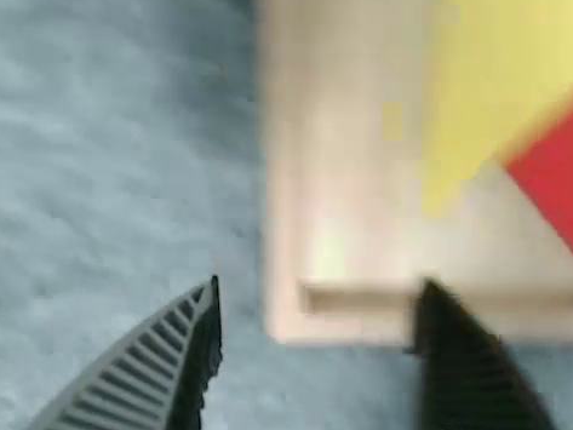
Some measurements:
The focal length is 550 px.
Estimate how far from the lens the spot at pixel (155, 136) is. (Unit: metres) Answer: 0.139
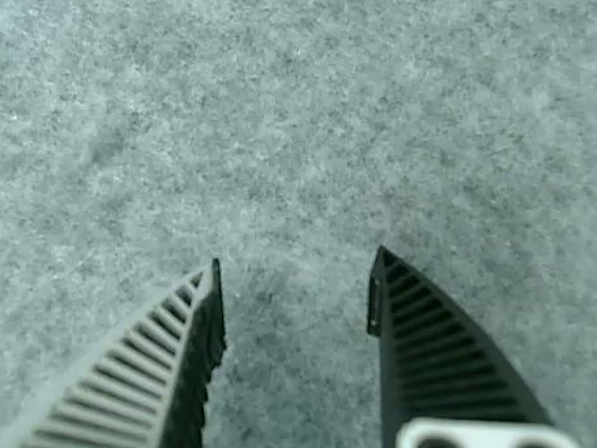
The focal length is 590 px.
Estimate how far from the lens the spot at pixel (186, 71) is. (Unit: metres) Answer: 0.173
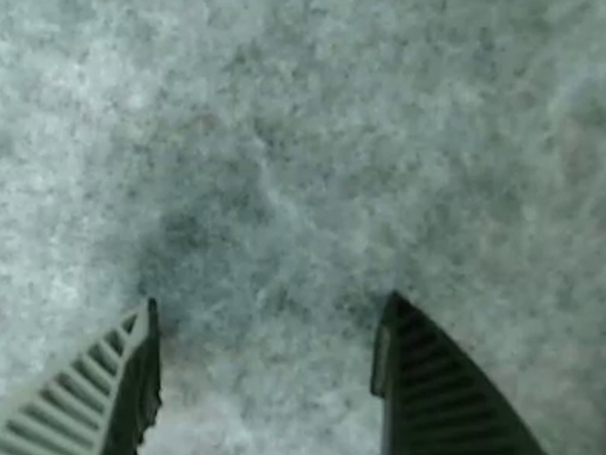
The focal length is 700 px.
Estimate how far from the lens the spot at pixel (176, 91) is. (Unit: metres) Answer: 0.099
